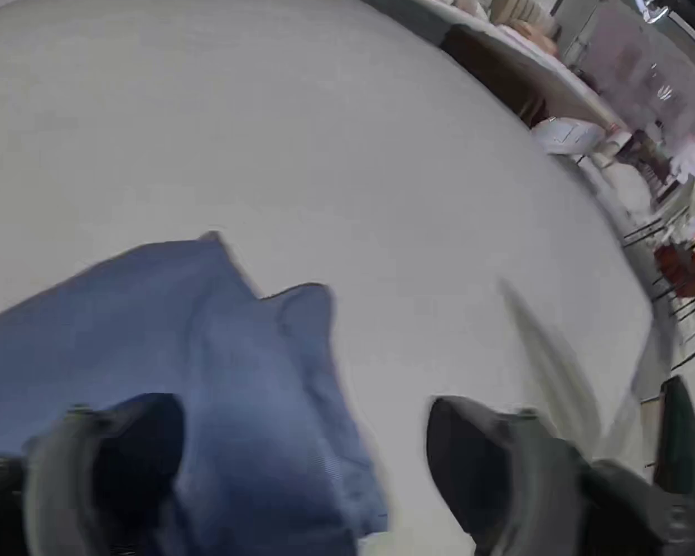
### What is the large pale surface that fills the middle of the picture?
It is a plain white or light grey tabletop.

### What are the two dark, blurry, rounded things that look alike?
The gripper's fingers

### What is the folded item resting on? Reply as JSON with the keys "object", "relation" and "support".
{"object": "folded blue cloth", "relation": "on", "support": "white table"}

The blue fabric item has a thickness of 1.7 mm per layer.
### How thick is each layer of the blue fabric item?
1.7 mm

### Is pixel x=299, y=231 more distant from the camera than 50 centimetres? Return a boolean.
False

